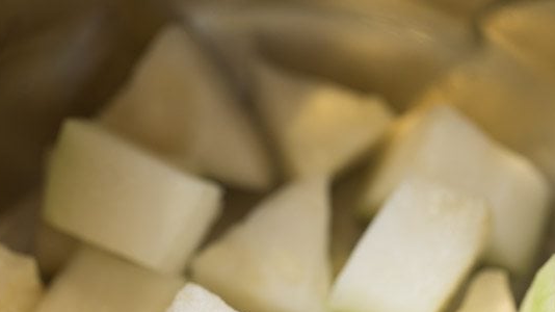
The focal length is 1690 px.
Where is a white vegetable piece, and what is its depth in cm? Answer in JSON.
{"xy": [468, 173], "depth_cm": 38.8}
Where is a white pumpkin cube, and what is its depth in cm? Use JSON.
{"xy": [125, 198], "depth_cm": 37.6}
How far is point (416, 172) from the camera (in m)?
0.39
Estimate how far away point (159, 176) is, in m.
0.38
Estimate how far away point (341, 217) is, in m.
0.40
